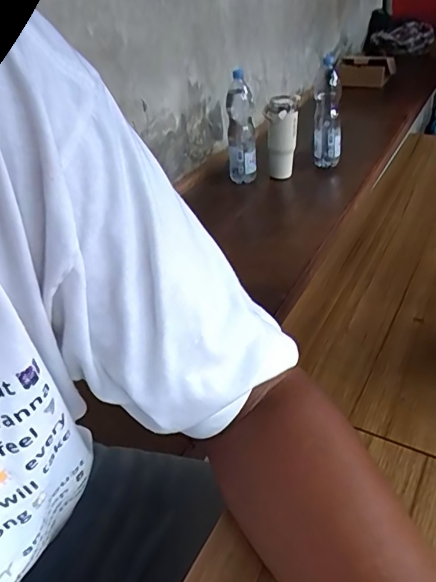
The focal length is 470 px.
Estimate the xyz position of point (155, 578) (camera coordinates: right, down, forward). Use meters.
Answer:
(-0.059, 0.273, 0.449)

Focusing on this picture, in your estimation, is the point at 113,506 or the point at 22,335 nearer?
the point at 22,335

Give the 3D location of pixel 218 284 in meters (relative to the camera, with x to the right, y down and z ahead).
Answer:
(0.000, -0.004, 0.282)

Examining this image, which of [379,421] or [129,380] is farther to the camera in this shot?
[379,421]

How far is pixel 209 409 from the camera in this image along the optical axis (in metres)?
0.280

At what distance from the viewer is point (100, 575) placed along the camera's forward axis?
0.437 m

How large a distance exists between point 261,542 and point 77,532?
0.248m

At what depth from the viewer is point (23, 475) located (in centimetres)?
26.6

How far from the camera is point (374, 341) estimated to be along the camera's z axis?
0.442 m

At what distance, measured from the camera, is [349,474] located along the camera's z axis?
0.872ft

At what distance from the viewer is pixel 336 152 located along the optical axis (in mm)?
1591

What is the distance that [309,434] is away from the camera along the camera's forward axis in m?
0.281

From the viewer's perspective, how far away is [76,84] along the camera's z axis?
207 mm

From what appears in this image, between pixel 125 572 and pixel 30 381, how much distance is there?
30.4 centimetres

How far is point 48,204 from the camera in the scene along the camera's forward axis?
0.203 m

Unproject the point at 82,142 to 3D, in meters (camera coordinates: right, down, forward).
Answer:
(-0.061, -0.067, 0.209)

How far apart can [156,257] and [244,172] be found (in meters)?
1.328

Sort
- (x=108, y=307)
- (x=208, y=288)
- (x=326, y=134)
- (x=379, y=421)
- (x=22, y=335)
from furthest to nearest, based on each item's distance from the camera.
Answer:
(x=326, y=134) > (x=379, y=421) > (x=208, y=288) > (x=108, y=307) > (x=22, y=335)

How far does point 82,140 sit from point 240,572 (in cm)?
26.3

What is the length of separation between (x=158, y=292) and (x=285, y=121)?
52.25 inches

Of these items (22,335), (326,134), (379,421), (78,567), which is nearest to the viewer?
(22,335)

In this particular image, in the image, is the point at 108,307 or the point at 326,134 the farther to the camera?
the point at 326,134

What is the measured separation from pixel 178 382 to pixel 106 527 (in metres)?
0.271
